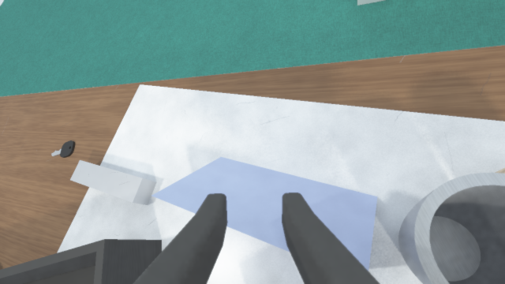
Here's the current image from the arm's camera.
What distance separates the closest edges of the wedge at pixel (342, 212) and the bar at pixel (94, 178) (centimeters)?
6
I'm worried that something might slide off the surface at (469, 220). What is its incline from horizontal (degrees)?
84
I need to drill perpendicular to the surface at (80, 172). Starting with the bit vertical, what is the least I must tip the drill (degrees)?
0
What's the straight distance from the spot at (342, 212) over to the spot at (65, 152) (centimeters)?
36
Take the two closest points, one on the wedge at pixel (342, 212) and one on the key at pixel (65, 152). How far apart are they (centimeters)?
23
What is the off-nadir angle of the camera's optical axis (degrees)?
31
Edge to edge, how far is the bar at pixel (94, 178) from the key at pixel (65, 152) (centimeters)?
6
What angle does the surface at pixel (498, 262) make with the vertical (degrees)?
6
